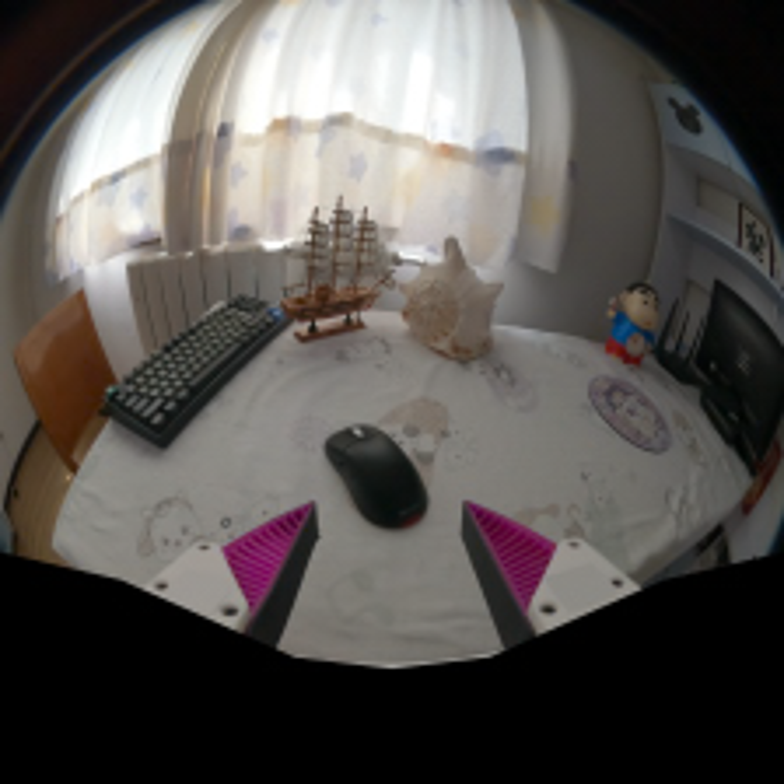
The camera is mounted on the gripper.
Suppose a person claims the dark mouse is farther from the lens than the model ship. Is that person wrong or right?
wrong

If you ran np.fliplr on the photo, which side would the black keyboard near (169,386) appear on, left or right?
right

If someone accidentally deleted half the image and the black keyboard near (169,386) survived, which half went, left or right?
right

